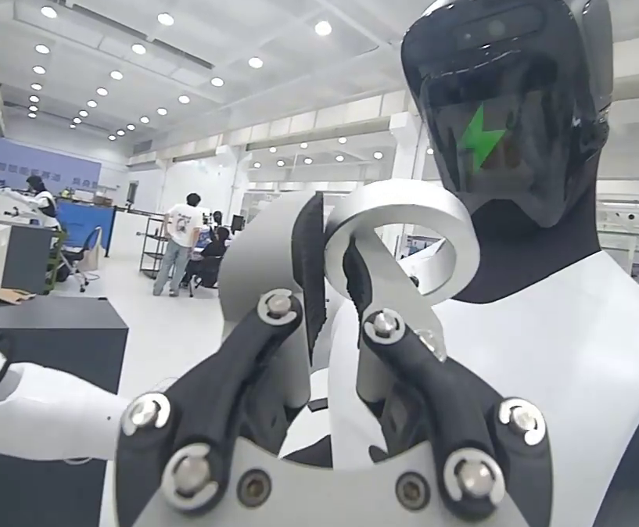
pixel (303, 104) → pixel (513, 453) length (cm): 770
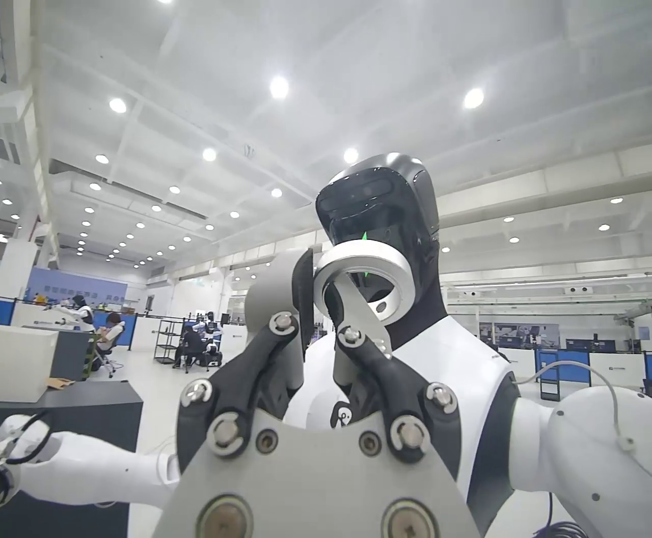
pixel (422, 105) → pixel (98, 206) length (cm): 757
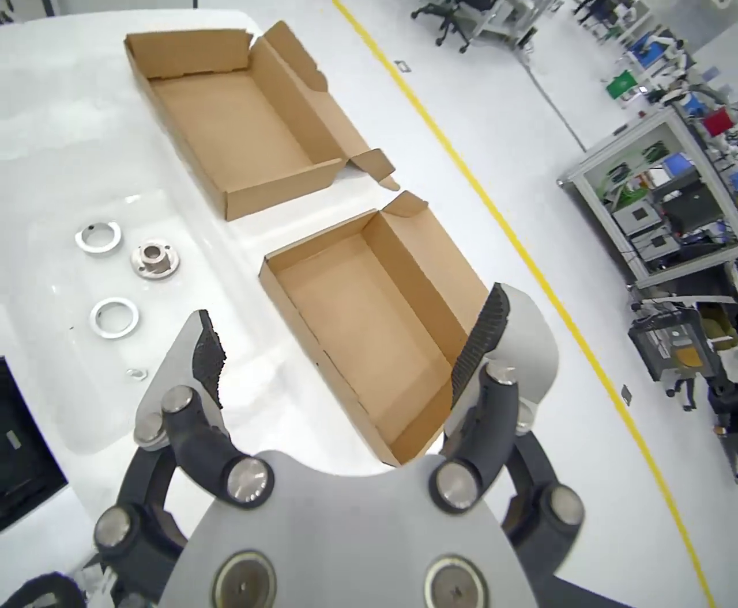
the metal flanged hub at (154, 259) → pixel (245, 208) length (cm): 14
